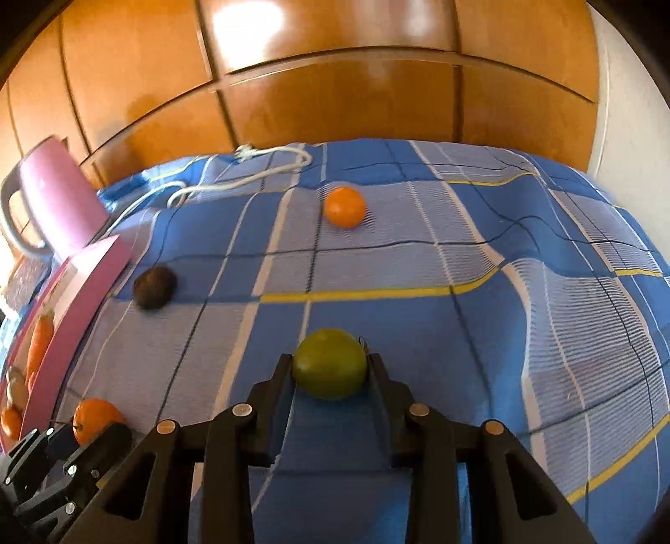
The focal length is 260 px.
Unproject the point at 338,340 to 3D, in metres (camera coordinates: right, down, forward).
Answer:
(0.004, 0.021, 0.109)

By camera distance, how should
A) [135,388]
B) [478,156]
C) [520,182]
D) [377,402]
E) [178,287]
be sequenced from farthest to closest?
[478,156]
[520,182]
[178,287]
[135,388]
[377,402]

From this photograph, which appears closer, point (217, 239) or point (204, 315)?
point (204, 315)

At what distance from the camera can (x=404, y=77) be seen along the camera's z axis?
11.03 inches

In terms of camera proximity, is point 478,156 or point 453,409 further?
point 478,156

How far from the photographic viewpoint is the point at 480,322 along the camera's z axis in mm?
122

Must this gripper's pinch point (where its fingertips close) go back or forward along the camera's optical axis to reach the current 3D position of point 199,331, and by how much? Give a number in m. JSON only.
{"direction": "forward", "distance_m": 0.027}

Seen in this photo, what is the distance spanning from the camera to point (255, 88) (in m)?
0.303

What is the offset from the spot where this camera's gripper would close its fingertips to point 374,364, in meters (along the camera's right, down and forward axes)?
(0.018, -0.005, -0.023)

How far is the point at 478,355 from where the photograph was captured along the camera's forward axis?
0.366 ft

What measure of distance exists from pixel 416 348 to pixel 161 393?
0.500ft

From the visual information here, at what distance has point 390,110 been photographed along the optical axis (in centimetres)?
32.7

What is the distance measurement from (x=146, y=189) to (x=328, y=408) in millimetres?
537

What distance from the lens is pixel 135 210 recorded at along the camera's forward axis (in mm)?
338

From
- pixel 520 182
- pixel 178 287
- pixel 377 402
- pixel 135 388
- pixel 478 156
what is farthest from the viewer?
pixel 478 156

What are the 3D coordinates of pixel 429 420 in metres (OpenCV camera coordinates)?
(0.032, 0.041, 0.070)

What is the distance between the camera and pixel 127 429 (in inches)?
4.15

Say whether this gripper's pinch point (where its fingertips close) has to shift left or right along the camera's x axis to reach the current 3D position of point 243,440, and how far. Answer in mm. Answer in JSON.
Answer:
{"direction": "left", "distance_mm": 27}

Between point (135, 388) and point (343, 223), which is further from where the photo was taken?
point (343, 223)

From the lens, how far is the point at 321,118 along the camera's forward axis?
34.5cm

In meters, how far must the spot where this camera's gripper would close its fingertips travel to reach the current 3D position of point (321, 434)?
0.038

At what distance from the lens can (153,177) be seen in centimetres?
38.4

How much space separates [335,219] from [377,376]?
0.140 m

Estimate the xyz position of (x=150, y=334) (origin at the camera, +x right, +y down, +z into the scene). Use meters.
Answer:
(-0.135, 0.032, 0.159)

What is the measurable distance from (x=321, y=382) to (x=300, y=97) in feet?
1.335

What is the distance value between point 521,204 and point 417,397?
0.201 meters

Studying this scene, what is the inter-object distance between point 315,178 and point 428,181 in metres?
0.124
